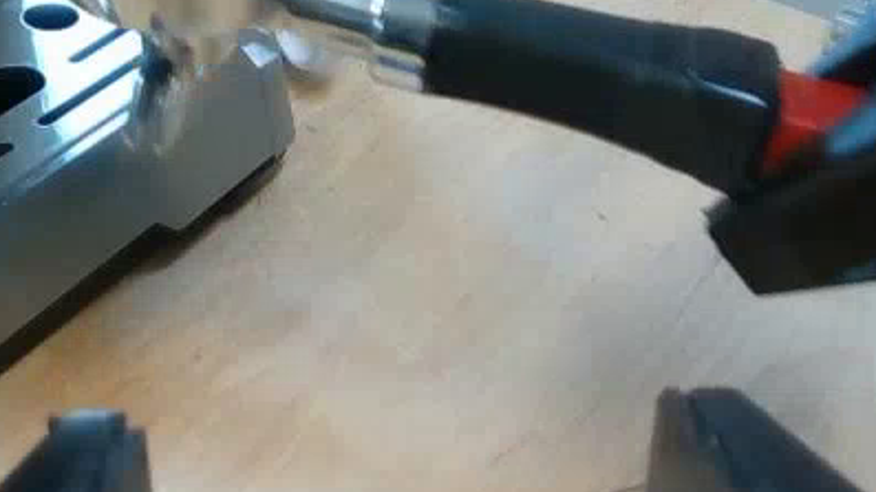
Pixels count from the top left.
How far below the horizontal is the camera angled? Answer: around 39°
